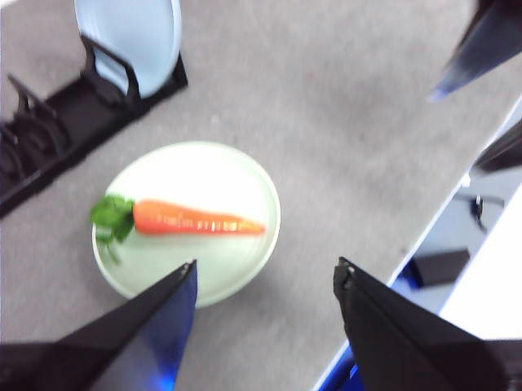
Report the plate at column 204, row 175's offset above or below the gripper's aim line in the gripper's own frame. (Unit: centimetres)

6.4 centimetres down

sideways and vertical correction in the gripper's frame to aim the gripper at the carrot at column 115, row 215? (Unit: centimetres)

15.8 centimetres to the left and 8.3 centimetres down

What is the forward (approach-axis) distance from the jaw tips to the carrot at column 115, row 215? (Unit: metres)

approximately 0.249 metres

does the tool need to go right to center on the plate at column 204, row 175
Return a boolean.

false

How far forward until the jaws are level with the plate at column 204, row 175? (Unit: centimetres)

approximately 32.8 centimetres

